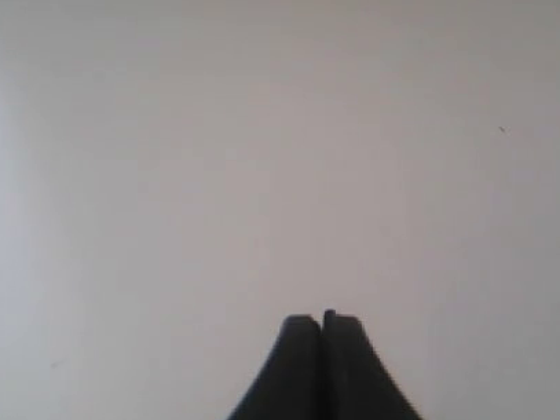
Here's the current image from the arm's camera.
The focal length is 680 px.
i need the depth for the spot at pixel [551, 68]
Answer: 0.452 m
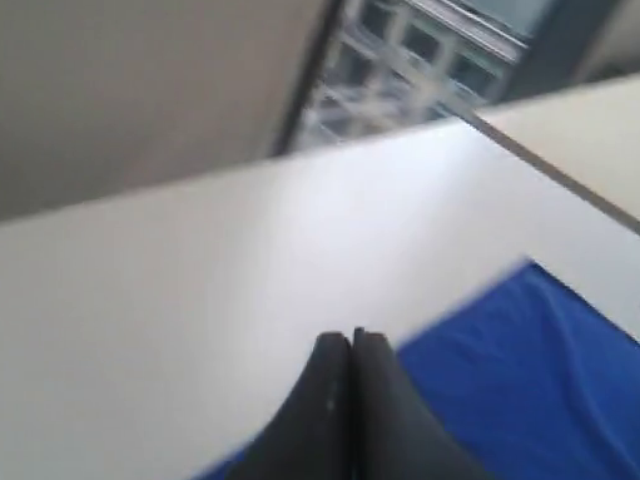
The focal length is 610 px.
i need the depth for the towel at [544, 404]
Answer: 0.474 m
